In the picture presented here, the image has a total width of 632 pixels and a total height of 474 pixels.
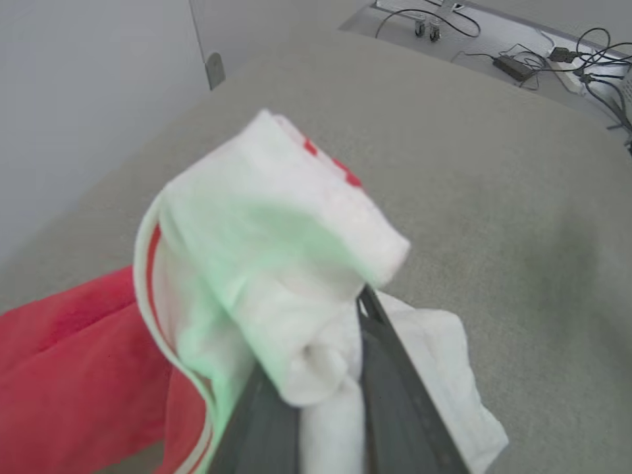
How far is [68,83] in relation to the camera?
0.34 m

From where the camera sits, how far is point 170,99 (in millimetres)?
463

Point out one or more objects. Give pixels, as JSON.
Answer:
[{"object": "garment", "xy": [253, 263]}, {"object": "power strip", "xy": [569, 80]}]

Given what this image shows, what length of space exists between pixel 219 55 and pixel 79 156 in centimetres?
25.7

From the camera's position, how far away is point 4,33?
27.7 cm

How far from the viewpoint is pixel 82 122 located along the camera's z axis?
37.4cm

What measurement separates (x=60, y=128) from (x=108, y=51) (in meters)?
0.10

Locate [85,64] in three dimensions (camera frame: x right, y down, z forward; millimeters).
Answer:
(-251, -188, 348)

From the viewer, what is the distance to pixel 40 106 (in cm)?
33.0

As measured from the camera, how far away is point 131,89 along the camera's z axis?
0.41 meters

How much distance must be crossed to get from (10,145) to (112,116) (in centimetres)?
11.2

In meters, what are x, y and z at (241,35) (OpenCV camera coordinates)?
(-0.123, -0.334, 0.527)

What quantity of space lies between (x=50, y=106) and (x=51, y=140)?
0.04 metres

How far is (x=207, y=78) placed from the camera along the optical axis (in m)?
0.51

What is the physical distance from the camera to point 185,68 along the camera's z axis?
46.0 centimetres
